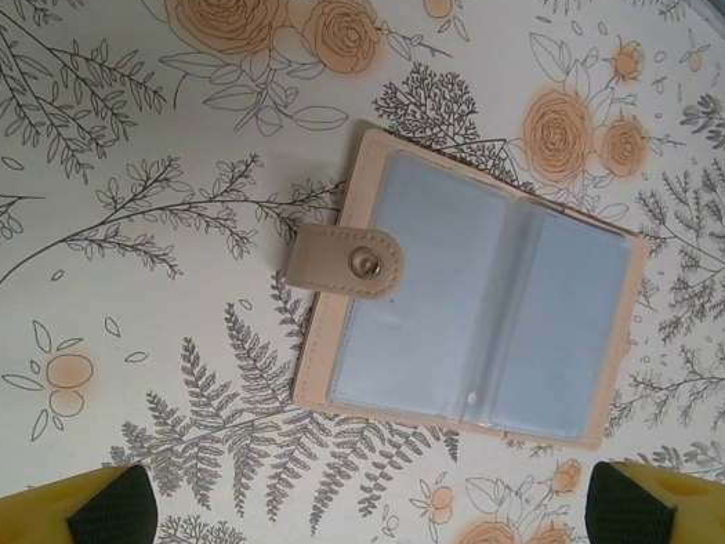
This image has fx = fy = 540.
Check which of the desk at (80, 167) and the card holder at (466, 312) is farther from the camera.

card holder

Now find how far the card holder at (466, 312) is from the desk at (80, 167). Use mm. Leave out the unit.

145

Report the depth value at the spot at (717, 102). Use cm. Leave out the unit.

28.2

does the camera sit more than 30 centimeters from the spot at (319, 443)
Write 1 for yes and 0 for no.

0

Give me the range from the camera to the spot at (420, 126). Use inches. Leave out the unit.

8.2

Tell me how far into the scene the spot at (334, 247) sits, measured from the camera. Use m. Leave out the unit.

0.171

